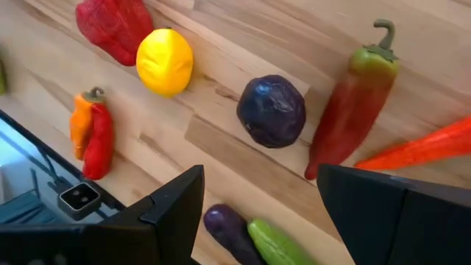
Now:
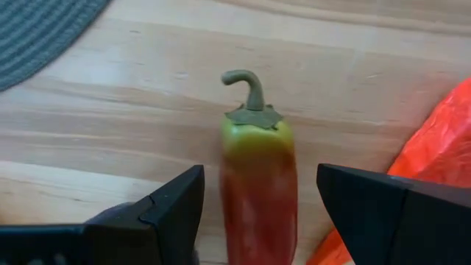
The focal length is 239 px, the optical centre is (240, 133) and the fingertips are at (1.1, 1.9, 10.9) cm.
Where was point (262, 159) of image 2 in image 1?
[375, 80]
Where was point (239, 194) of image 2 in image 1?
[347, 95]
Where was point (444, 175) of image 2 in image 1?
out of view
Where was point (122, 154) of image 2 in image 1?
[282, 52]
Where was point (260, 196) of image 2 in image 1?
[361, 101]
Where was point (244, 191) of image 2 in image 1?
[352, 94]
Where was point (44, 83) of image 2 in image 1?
out of view
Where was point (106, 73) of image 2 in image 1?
out of view
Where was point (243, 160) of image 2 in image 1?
[364, 74]
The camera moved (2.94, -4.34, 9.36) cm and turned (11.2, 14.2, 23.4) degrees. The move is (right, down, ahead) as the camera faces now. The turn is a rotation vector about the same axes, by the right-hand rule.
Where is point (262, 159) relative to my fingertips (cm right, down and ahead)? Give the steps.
In image 1: (375, 80)
Lens distortion: small
With the camera's turn undone = (375, 80) rotated by (-11.2, -14.2, -23.4) degrees = (285, 97)
Disparity in y = 97 − 159 = -62 px
Pixels from centre = 97 − 133 = -36 px
Depth = (focal length × move down − pixels from centre × move ahead) / disparity = (239 × (-4.34) − (-36) × 9.36) / (-62) = (-1037.26 − (-336.96)) / (-62) = -700.3 / (-62) = 11.3 cm
Right of the camera = (x − centre x) × depth / focal length = (262 − 240) × 11.3 / 239 = 1.0 cm
Down from the camera = (y − centre y) × depth / focal length = (159 − 133) × 11.3 / 239 = 1.2 cm
From the fingertips = (right, down, depth) − fingertips = (1.0, 1.2, 11.3) − (1.1, 1.9, 10.9) = (-0.1, -0.7, 0.4) cm
Between the fingers? maybe
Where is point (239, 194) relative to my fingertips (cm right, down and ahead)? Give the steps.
In image 1: (347, 95)
Lens distortion: small
With the camera's turn undone = (347, 95) rotated by (-11.2, -14.2, -23.4) degrees = (269, 118)
Disparity in y = 118 − 194 = -76 px
Pixels from centre = 118 − 133 = -15 px
Depth = (focal length × move down − pixels from centre × move ahead) / disparity = (239 × (-4.34) − (-15) × 9.36) / (-76) = (-1037.26 − (-140.4)) / (-76) = -896.86 / (-76) = 11.8 cm
Right of the camera = (x − centre x) × depth / focal length = (239 − 240) × 11.8 / 239 = 0.0 cm
Down from the camera = (y − centre y) × depth / focal length = (194 − 133) × 11.8 / 239 = 3.0 cm
From the fingertips = (right, down, depth) − fingertips = (0.0, 3.0, 11.8) − (1.1, 1.9, 10.9) = (-1.1, 1.1, 0.9) cm
Between the fingers? maybe
